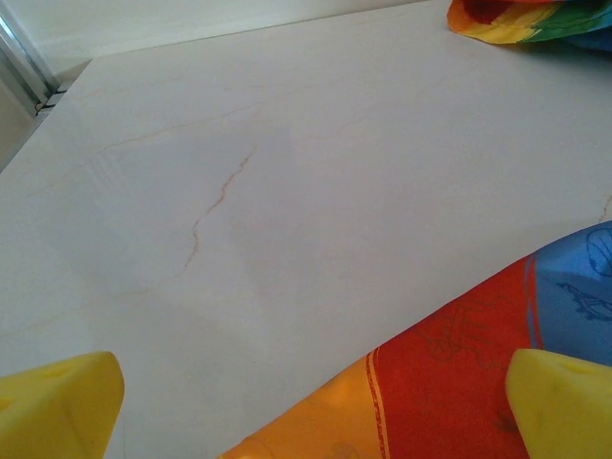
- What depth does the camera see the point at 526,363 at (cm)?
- 8.6 cm, roughly.
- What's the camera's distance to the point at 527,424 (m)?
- I'd estimate 0.086 m.
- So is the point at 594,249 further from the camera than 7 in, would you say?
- No
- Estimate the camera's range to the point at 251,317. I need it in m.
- The point at 251,317 sits about 0.180 m away.
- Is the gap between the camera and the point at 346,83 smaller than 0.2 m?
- No
